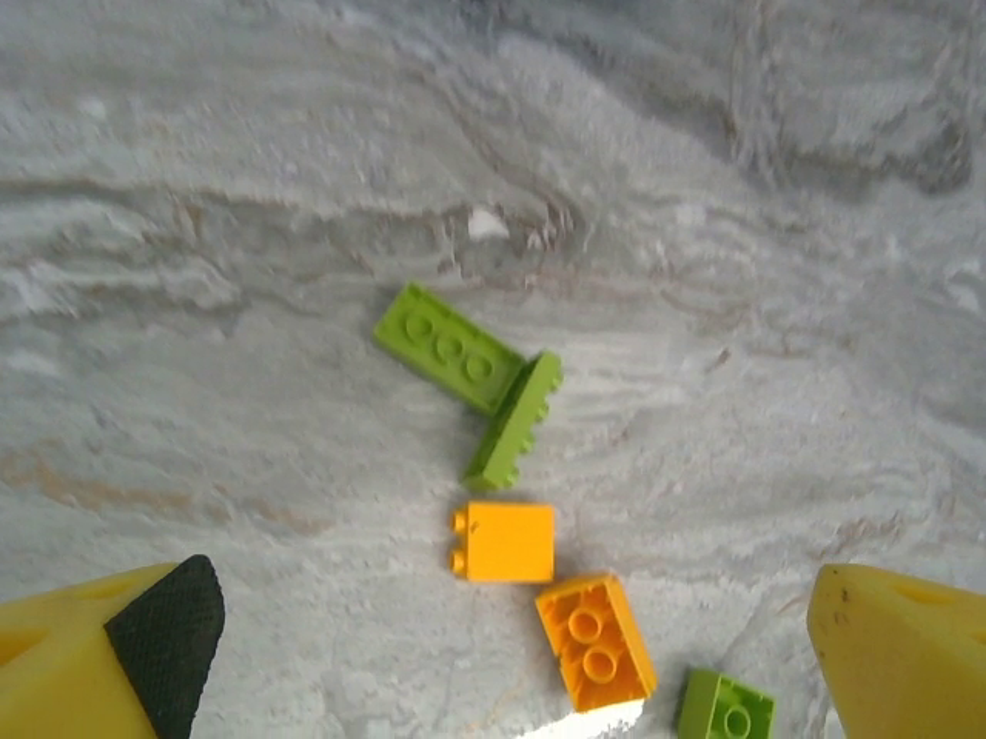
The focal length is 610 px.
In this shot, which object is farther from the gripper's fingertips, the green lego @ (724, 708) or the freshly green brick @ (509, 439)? green lego
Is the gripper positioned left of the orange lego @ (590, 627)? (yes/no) Yes
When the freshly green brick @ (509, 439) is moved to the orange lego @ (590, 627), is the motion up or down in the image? down
